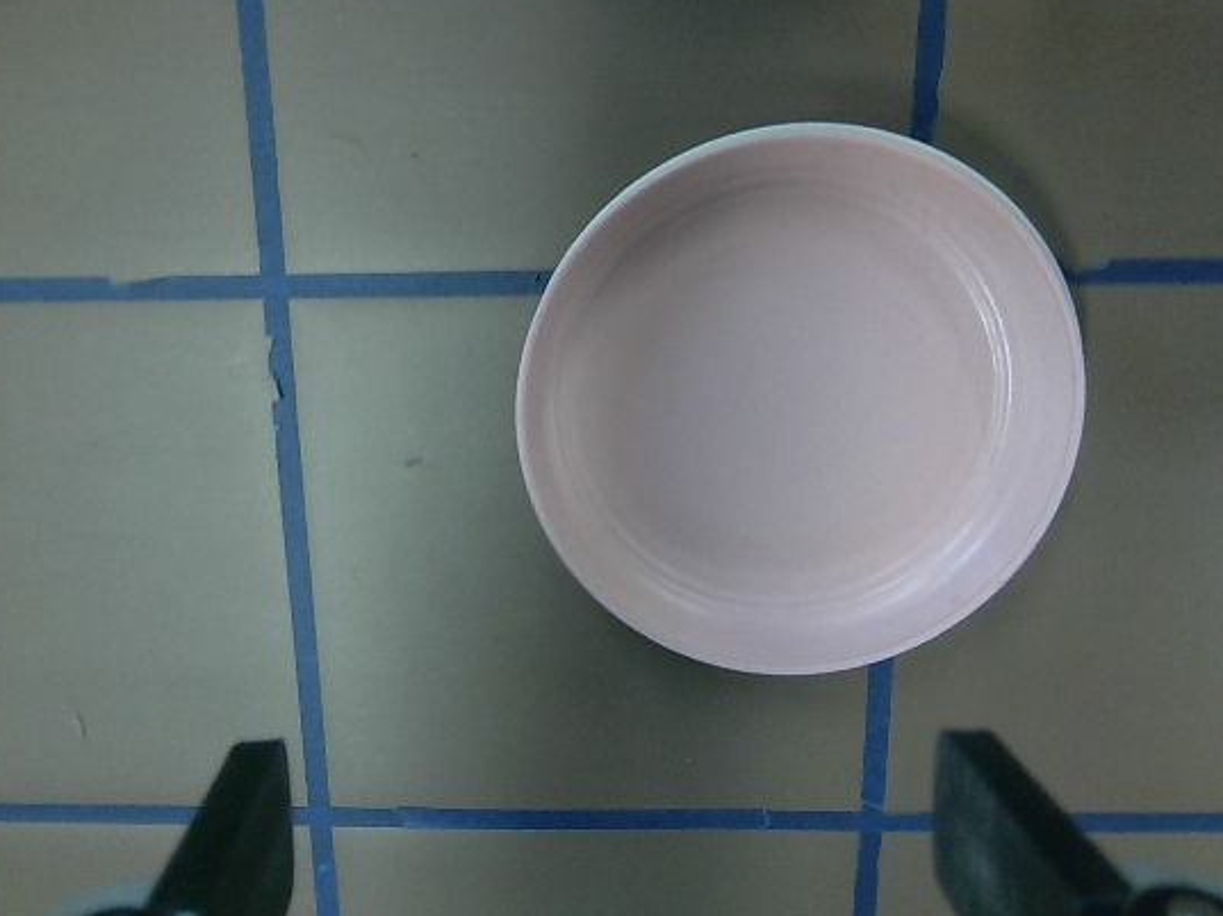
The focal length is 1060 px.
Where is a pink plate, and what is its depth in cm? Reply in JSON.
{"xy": [802, 377], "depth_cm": 39.5}
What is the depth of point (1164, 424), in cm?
40.0
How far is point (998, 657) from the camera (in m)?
0.429
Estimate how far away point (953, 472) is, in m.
0.399
